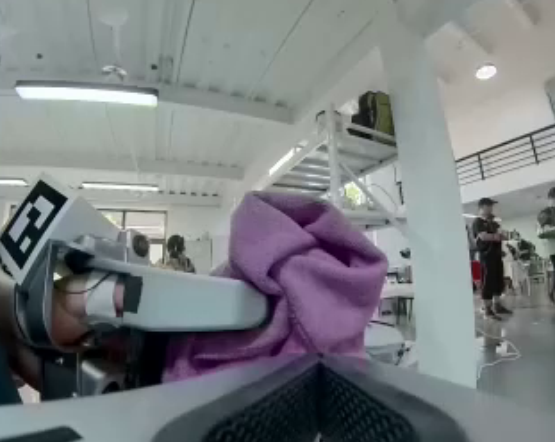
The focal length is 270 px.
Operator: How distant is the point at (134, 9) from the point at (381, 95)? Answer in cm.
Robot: 177 cm
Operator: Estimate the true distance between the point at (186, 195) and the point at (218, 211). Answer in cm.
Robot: 76 cm
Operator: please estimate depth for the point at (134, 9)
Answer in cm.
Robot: 154 cm
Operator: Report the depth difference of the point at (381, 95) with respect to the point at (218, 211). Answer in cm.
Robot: -450 cm
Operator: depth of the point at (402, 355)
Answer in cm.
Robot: 128 cm
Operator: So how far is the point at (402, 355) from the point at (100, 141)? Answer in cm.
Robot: 415 cm
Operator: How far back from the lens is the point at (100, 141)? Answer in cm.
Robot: 340 cm
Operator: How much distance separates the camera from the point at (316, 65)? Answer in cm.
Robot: 216 cm
